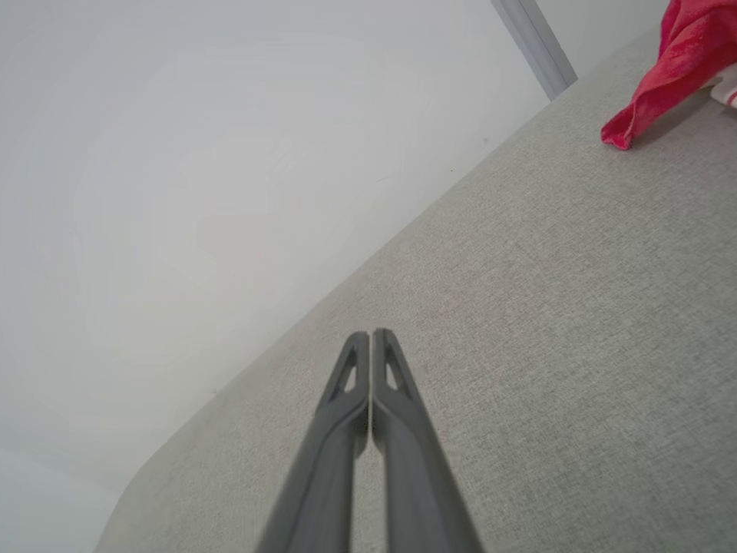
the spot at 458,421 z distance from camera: 22 cm
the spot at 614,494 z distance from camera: 15 cm
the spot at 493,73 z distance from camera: 56 cm
